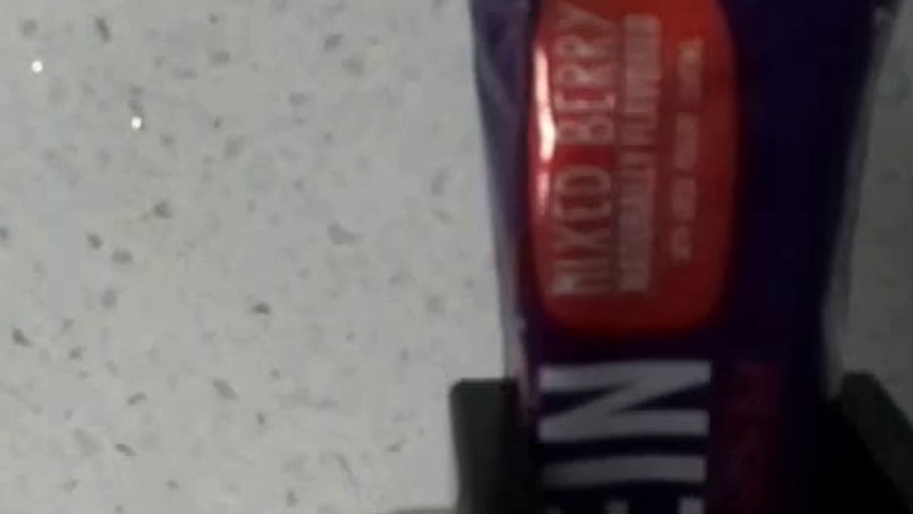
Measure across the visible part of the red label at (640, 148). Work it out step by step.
Real span ≈ 1.9 cm
Endpoints: (528, 148), (735, 148)
Apparent span = 735 - 528 = 207 px
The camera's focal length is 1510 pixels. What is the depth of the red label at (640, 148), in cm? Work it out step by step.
Distance = focal length * real span / apparent span = 1510 * 1.9 / 207 = 13.9 cm
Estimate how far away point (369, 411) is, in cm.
22.4
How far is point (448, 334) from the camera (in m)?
0.219
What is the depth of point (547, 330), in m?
0.144
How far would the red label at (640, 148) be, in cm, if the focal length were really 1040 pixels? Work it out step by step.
Distance = focal length * real span / apparent span = 1040 * 1.9 / 207 = 9.5 cm
